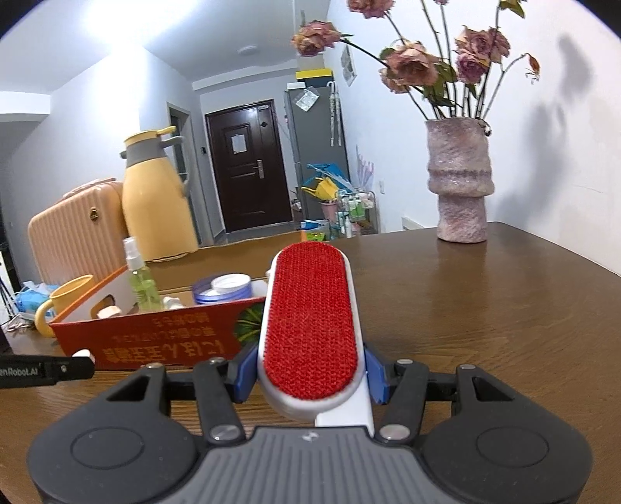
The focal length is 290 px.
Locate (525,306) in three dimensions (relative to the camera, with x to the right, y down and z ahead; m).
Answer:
(0.253, 0.032, 0.272)

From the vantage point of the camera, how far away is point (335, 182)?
2542mm

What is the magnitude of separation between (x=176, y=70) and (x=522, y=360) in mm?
4569

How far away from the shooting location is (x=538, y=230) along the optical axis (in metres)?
0.49

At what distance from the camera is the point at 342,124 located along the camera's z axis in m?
2.70

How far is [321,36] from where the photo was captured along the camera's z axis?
31.1 centimetres

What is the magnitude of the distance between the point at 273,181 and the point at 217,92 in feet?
6.10

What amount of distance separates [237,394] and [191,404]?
16.7 cm

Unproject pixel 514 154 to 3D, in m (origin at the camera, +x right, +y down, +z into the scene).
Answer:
(0.482, -0.297, 0.512)

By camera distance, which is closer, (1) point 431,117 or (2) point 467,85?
(2) point 467,85

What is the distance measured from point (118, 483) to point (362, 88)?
2.18m

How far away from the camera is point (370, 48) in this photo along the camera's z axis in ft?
4.13

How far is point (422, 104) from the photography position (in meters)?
0.94

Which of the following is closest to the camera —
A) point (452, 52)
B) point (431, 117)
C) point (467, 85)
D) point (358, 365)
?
point (358, 365)

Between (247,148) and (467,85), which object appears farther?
(247,148)

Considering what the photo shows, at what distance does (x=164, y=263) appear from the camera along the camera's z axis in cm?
45.6

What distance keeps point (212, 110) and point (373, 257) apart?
15.661 feet

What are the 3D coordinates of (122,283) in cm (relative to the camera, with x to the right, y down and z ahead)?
(-32.7, 0.5, 42.5)

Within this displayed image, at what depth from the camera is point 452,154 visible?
17.15 inches

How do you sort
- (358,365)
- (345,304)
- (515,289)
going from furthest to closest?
(515,289) → (345,304) → (358,365)

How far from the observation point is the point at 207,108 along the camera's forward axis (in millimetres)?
3954

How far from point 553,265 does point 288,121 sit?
2.94 meters

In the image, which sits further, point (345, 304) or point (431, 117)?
point (431, 117)
